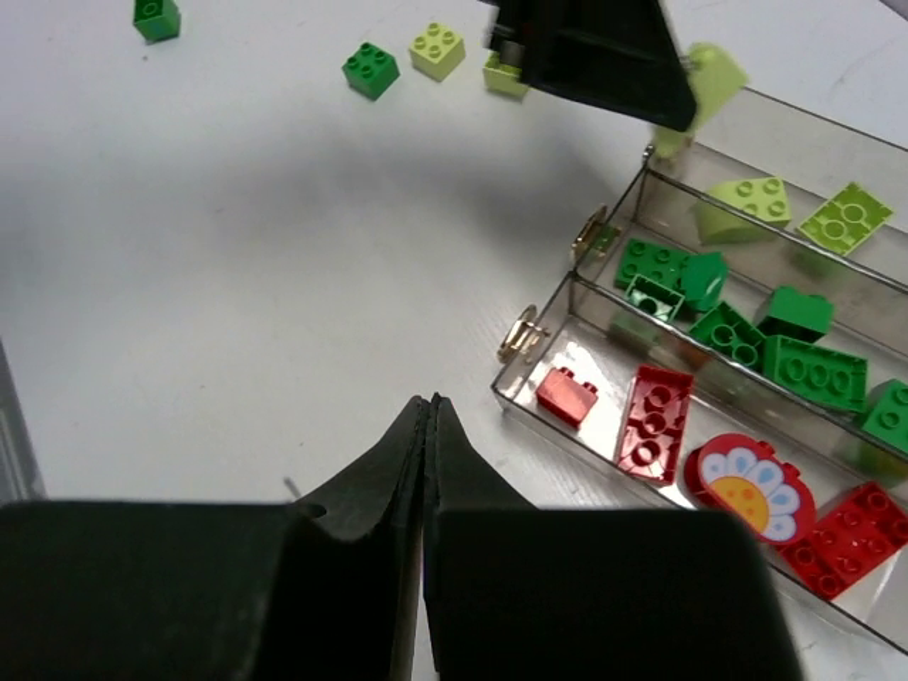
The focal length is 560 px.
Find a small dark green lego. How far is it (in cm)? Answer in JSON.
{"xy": [371, 71], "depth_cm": 43.0}
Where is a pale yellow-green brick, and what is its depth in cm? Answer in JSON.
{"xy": [436, 50], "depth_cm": 42.9}
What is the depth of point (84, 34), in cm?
53.7
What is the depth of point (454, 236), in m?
0.399
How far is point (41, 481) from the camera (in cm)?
39.6
